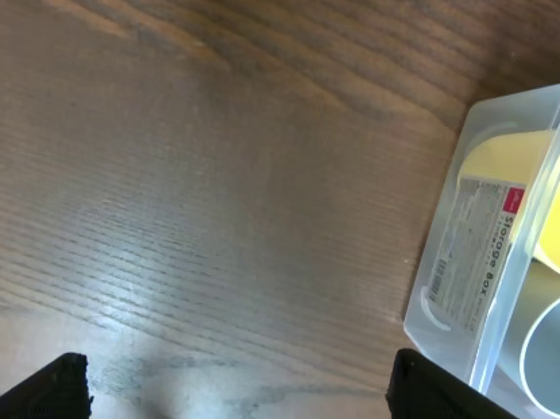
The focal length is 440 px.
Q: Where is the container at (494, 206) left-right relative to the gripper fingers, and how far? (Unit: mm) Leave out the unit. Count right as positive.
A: 135
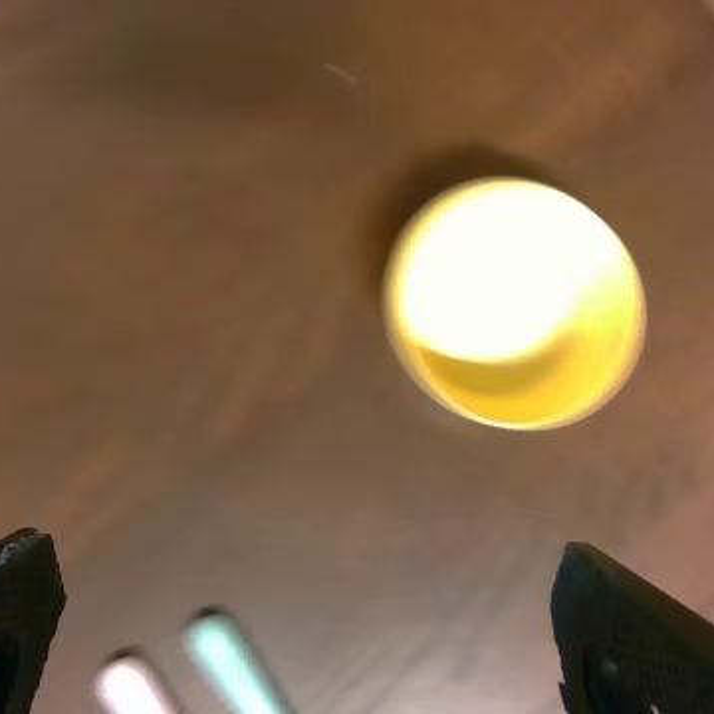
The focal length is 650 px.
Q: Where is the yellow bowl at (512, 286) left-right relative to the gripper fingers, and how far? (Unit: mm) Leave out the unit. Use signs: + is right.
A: 117
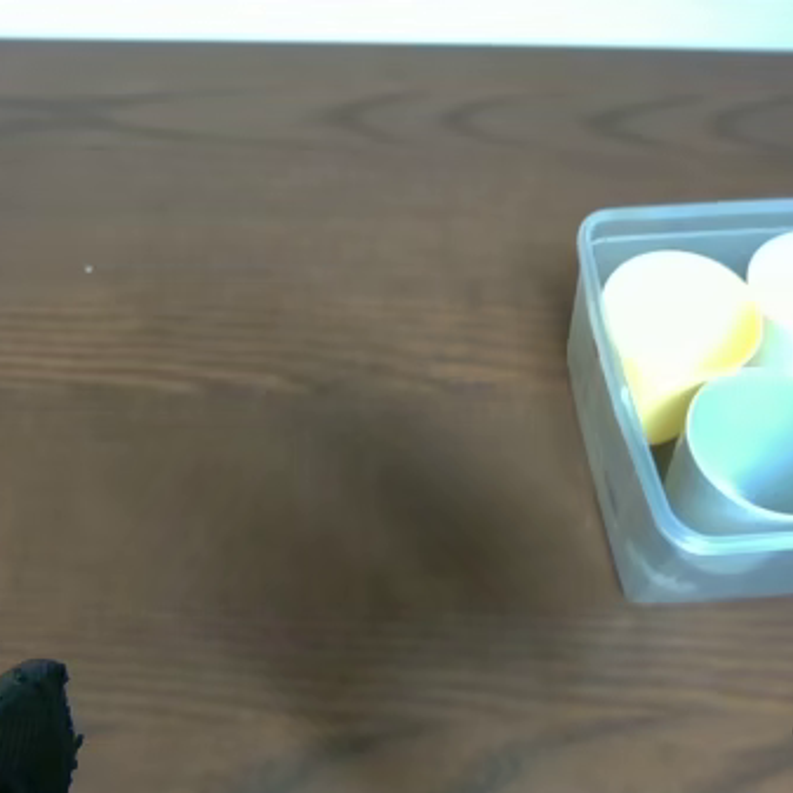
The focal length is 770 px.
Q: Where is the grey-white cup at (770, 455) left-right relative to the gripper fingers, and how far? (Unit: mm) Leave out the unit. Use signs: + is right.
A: 166
